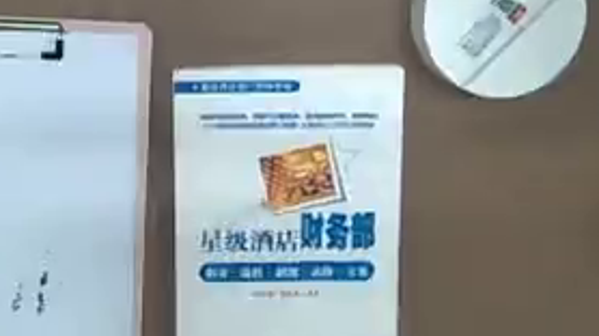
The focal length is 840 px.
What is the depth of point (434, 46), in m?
0.590
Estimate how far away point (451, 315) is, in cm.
66.5
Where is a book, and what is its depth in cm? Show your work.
Pixel: (289, 151)
Edge pixels: (177, 220), (399, 220)
Apparent span = 399 − 177 = 222 px
Actual span ≈ 16.8 cm
Depth = focal length × actual span / apparent span = 840 × 16.8 / 222 = 63.6 cm
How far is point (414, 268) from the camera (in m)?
0.657
